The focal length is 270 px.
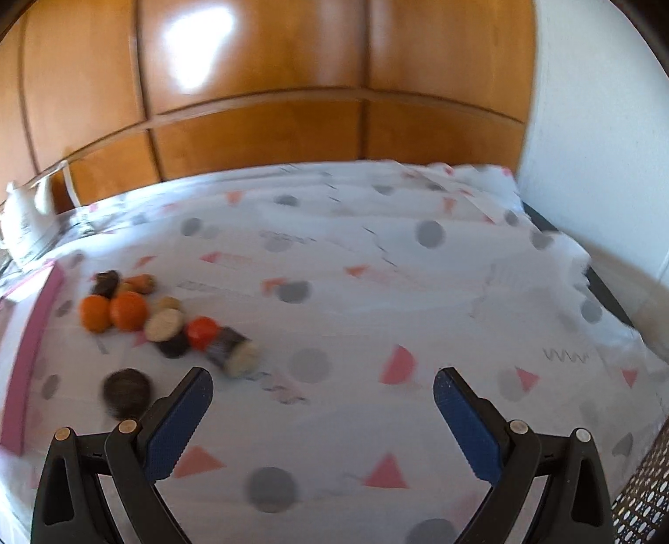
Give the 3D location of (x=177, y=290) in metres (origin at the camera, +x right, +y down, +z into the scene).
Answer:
(-0.165, 0.017, 0.249)

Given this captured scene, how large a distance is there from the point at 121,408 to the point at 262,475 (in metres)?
0.109

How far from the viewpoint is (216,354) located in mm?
163

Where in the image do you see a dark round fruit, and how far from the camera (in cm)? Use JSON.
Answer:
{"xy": [127, 393], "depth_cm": 13.3}

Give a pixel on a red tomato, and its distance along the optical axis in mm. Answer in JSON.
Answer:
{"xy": [202, 332], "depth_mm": 183}

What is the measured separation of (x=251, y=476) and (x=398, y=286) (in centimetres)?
20.2

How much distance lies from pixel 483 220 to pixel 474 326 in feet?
0.698

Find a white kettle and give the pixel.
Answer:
(22, 228)

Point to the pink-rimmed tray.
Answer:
(35, 347)

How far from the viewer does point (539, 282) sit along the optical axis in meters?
0.243

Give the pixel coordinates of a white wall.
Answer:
(592, 158)

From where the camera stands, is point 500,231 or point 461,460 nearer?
point 461,460

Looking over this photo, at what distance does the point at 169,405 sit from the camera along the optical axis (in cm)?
7.0

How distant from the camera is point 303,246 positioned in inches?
12.02

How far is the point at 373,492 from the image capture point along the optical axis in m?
0.117

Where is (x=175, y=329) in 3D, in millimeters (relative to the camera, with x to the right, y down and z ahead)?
(-123, 43, 179)

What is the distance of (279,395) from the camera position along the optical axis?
169 millimetres

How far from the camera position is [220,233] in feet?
1.075

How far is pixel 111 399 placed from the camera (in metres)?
0.126

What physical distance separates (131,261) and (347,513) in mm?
364

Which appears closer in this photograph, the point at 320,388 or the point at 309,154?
the point at 320,388

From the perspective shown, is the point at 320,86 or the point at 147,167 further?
the point at 147,167
